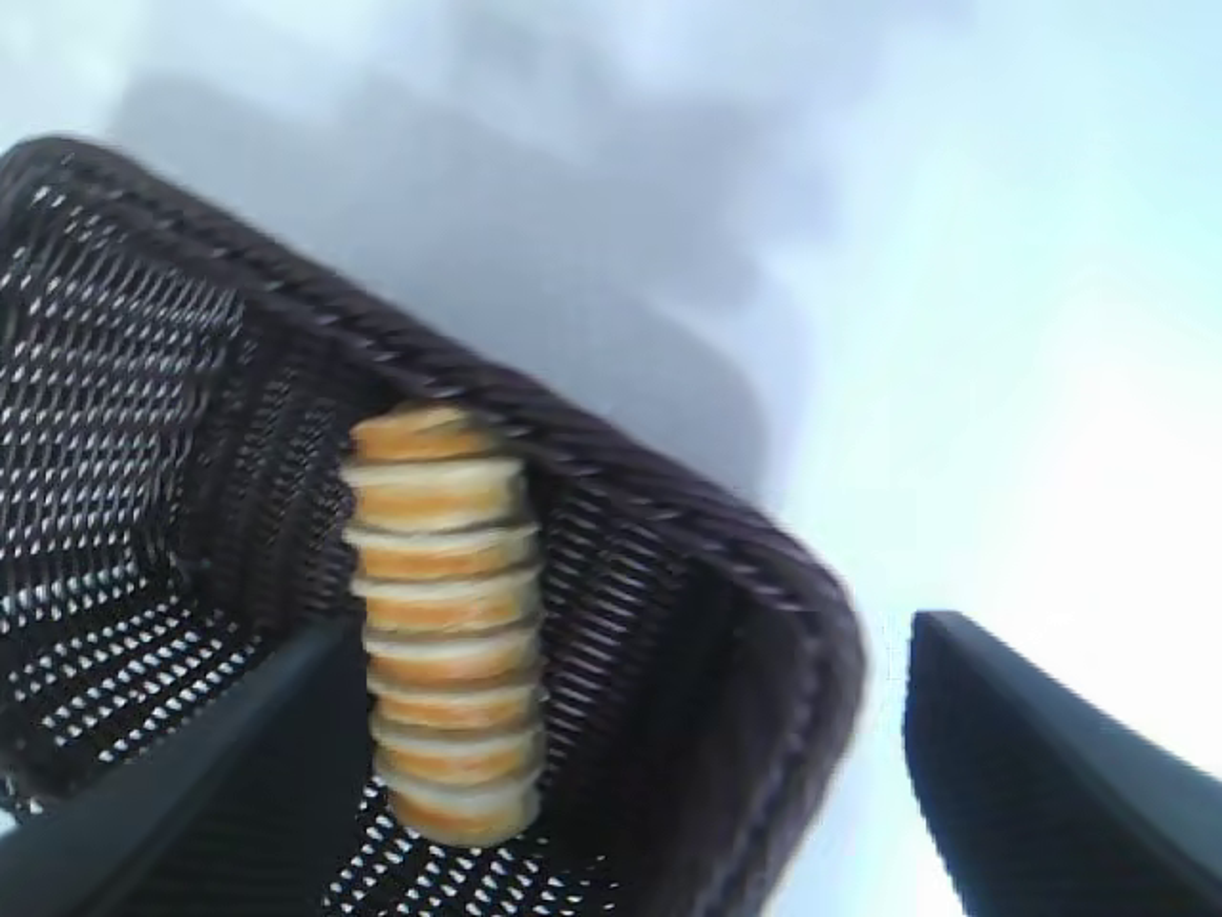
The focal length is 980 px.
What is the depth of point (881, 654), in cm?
33.5
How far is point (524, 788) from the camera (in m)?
0.34
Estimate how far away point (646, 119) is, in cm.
35.6
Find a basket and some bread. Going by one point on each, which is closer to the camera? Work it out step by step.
Basket: at (193, 371), depth ~ 38.7 cm
Bread: at (468, 553), depth ~ 32.1 cm
Comparison: 32.1 < 38.7
Closer: bread
